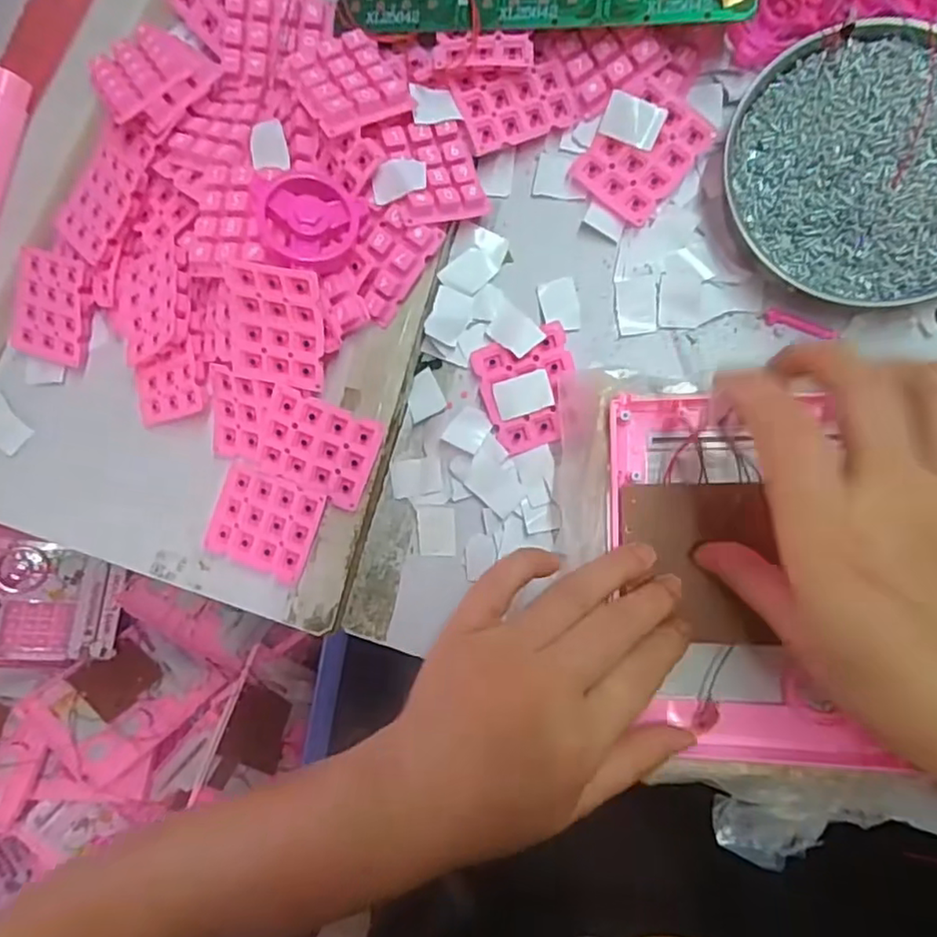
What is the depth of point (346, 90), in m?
0.316
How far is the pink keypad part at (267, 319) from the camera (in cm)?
31.0
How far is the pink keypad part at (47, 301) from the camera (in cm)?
36.5
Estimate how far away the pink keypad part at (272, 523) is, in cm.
34.6
